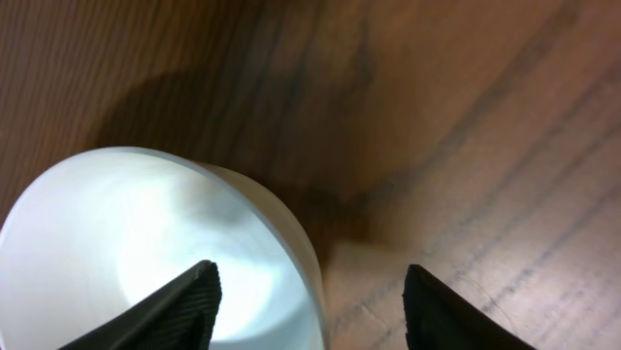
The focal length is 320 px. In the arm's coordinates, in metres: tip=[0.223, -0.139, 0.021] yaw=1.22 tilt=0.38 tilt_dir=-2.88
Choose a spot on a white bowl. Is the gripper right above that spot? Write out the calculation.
White bowl: at (130, 213)
Going straight down, the gripper lands at: (326, 250)
Gap right in the image ≈ -0.083 m
Gap up in the image ≈ 0.012 m
Image right, in the arm's axes = (cos(yaw), sin(yaw)) = (cos(1.22), sin(1.22)) = (0.344, 0.939)
Image up, in the arm's axes = (-sin(yaw), cos(yaw)) = (-0.939, 0.344)
Move = gap right × image right + gap up × image up = -0.083 × (0.344, 0.939) + 0.012 × (-0.939, 0.344) = (-0.040, -0.074) m
Goal = tip + move = (0.223, -0.139) + (-0.040, -0.074) = (0.183, -0.213) m
Distance to move = √((-0.040)² + (-0.074)²) = 0.084 m
Lined up (within 0.02 m)? 0.084 ≥ 0.02, so no
